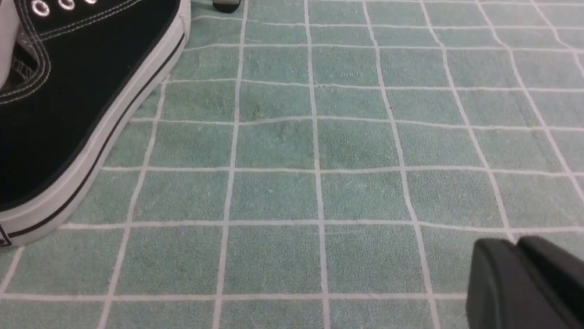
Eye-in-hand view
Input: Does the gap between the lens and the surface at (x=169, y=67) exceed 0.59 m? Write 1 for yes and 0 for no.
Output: 0
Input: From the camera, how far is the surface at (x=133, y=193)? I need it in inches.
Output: 10 in.
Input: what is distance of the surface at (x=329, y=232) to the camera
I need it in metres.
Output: 0.24 m.
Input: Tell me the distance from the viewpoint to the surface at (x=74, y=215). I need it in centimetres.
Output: 24 cm.
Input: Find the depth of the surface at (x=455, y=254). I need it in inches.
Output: 9 in.
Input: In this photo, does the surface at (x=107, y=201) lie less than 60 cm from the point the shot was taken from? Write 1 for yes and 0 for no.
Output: 1
